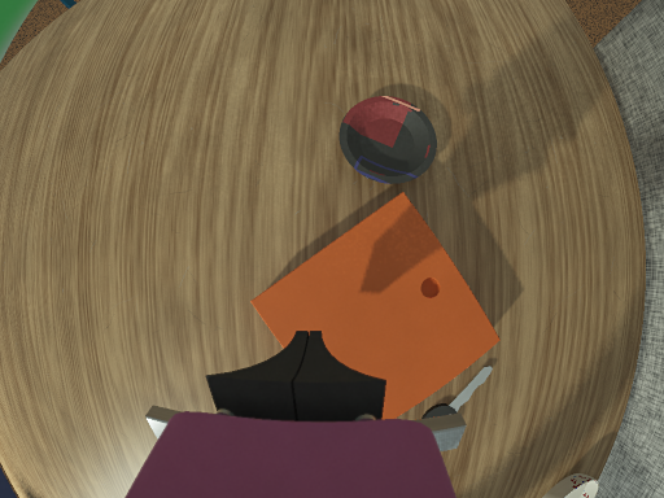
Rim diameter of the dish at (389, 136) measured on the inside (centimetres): 4.5
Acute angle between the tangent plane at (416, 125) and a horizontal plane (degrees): 40
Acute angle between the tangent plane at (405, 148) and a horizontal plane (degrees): 1
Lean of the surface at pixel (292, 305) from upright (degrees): 90
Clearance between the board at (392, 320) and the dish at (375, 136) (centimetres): 0.6
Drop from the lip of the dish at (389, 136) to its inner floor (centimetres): 0.7
